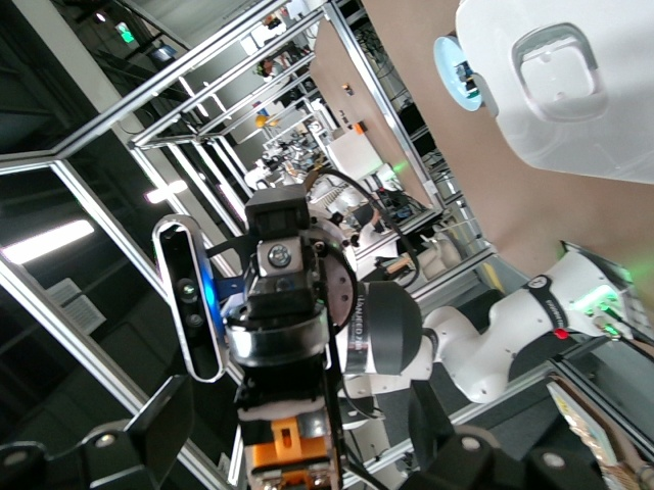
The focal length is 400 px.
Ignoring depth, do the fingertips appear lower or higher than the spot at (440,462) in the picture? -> In the picture, the fingertips appear higher than the spot at (440,462).
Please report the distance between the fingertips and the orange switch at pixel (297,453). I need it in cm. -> Something like 11.1cm.
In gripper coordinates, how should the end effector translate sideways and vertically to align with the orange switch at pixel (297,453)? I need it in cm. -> Go 0.8cm to the left and 8.1cm down.
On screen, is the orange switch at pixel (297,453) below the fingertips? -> Yes.
